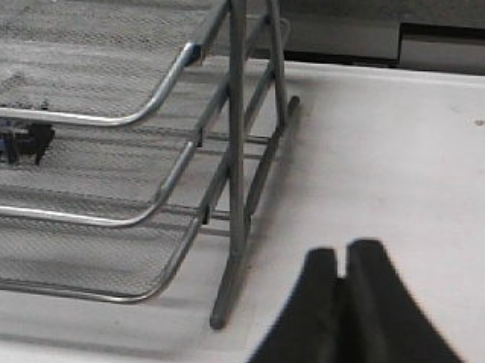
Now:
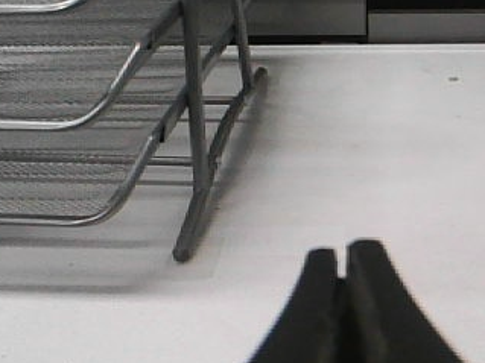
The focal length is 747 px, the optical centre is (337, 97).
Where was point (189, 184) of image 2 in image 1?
[224, 236]
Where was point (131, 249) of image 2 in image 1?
[171, 309]
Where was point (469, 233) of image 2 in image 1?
[482, 317]
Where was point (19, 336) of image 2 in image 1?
out of view
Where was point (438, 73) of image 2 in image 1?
[465, 114]
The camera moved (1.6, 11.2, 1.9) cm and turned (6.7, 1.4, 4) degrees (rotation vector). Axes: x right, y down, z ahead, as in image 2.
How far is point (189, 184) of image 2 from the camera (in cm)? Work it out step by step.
In image 1: (224, 236)
Lens distortion: small
Corrected for the turn = (224, 236) rotated by (-6.7, -1.4, -4) degrees = (215, 338)
Parallax in y = 338 - 184 = 154 px
Pixels from centre = 338 - 97 = 241 px
Depth = (focal length * move down - pixels from centre * move ahead) / parallax = (747 * 11.2 - 241 * 1.9) / 154 = (8366.4 - 457.9) / 154 = 7908.5 / 154 = 51.4 cm
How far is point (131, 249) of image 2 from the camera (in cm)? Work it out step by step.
In image 1: (171, 309)
Lens distortion: small
Corrected for the turn = (171, 309) rotated by (-6.7, -1.4, -4) degrees = (163, 421)
Parallax in y = 421 - 249 = 172 px
Pixels from centre = 421 - 97 = 324 px
Depth = (focal length * move down - pixels from centre * move ahead) / parallax = (747 * 11.2 - 324 * 1.9) / 172 = (8366.4 - 615.6) / 172 = 7750.8 / 172 = 45.1 cm
